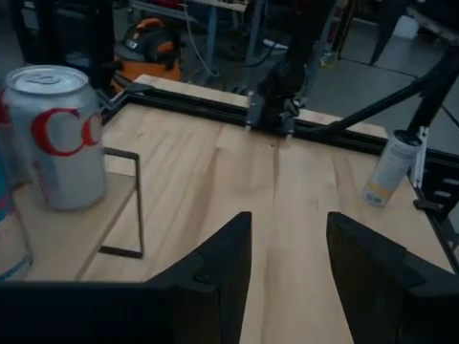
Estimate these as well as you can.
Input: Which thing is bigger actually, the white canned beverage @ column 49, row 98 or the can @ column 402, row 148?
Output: The can.
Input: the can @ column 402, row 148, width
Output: ~5.6 cm.
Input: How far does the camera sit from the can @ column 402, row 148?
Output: ~56.7 cm.
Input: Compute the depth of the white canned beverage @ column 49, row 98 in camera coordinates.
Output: ~23.2 cm.
